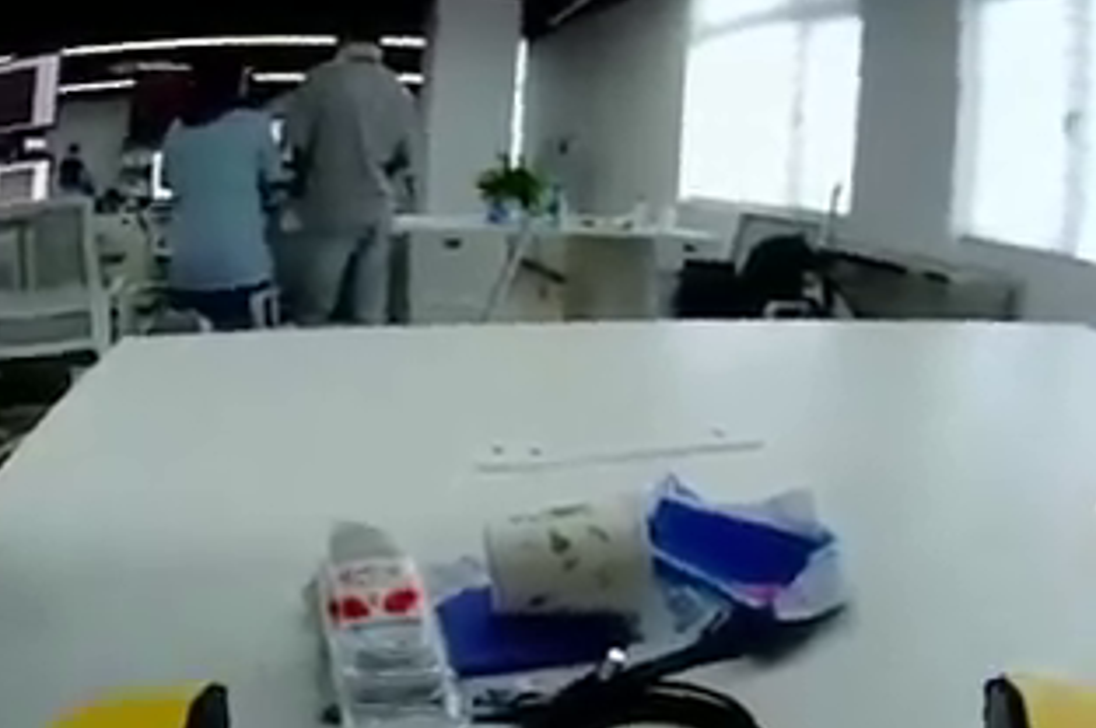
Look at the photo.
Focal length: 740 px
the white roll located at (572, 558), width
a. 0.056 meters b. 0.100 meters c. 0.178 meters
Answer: a
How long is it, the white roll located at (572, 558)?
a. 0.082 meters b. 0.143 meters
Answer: a
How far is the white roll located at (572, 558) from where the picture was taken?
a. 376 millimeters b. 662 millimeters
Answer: a
